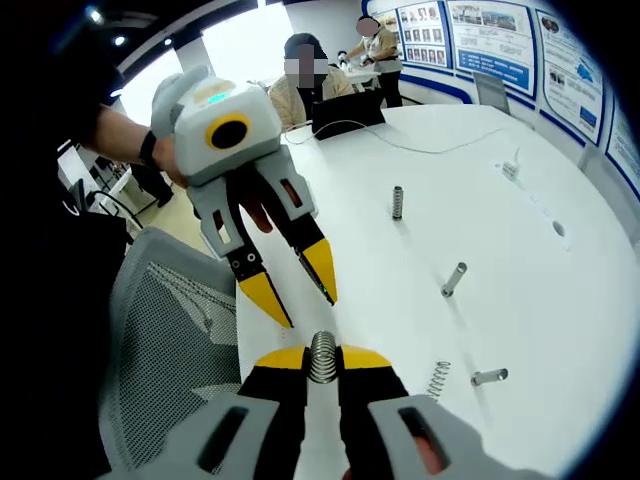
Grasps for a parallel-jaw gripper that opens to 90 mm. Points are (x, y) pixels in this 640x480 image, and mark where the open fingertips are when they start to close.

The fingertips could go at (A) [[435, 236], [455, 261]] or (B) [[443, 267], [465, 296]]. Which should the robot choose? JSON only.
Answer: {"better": "B", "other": "misses"}

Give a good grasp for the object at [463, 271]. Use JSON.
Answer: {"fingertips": [[450, 305], [454, 260]]}

